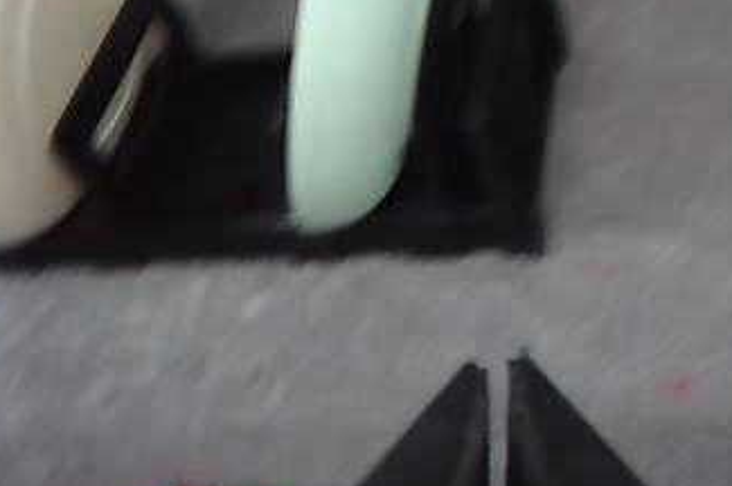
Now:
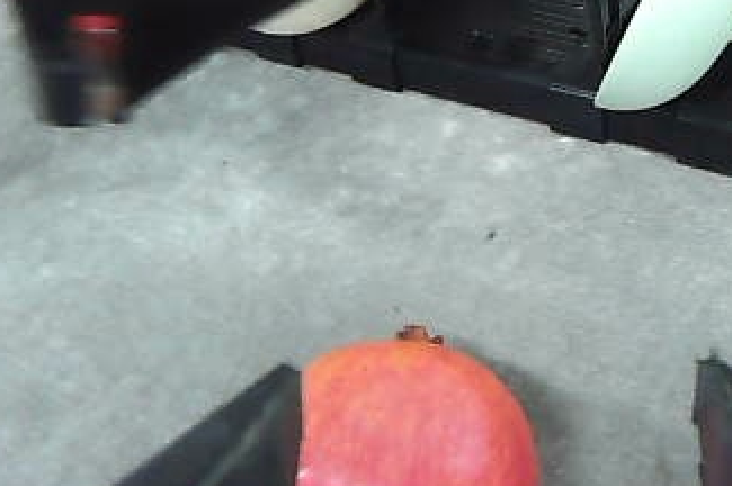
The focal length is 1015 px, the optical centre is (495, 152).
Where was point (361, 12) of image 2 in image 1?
[82, 206]
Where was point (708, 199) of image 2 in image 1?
[445, 282]
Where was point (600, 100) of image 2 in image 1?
[307, 223]
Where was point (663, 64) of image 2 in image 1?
[345, 177]
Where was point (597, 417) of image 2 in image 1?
out of view
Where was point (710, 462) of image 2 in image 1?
on the gripper
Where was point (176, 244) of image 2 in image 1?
out of view
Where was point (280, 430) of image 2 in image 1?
on the gripper
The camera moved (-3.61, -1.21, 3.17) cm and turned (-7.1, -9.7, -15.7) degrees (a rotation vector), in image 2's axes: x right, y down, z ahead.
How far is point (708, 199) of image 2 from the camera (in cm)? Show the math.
Match in image 1: (445, 282)
Lens distortion: small
With the camera's turn undone = (445, 282) rotated by (7.1, 9.7, 15.7) degrees = (599, 162)
Parallax in x = 599 - 708 = -109 px
Pixels from centre = 599 - 495 = 104 px
Depth = (focal length * move right - pixels from centre * move ahead) / parallax = (1015 * (-3.61) - 104 * 3.17) / (-109) = (-3664.15 - 329.68) / (-109) = -3993.83 / (-109) = 36.6 cm
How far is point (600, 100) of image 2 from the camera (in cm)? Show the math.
Match in image 1: (307, 223)
Lens distortion: small
With the camera's turn undone = (307, 223) rotated by (7.1, 9.7, 15.7) degrees = (484, 69)
Parallax in x = 484 - 600 = -116 px
Pixels from centre = 484 - 495 = -11 px
Depth = (focal length * move right - pixels from centre * move ahead) / parallax = (1015 * (-3.61) - (-11) * 3.17) / (-116) = (-3664.15 - (-34.87)) / (-116) = -3629.28 / (-116) = 31.3 cm
